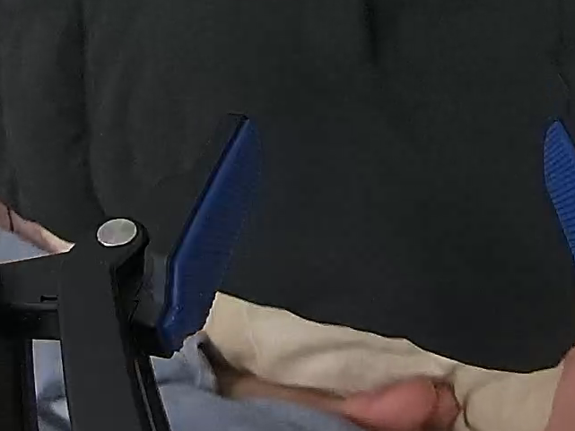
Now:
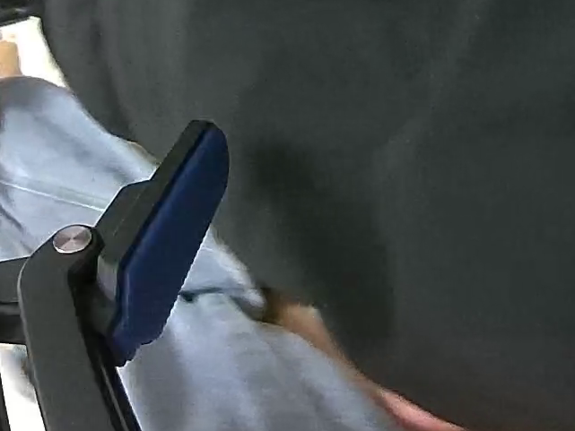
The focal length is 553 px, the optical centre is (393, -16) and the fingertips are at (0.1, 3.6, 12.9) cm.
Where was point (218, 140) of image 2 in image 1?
[253, 134]
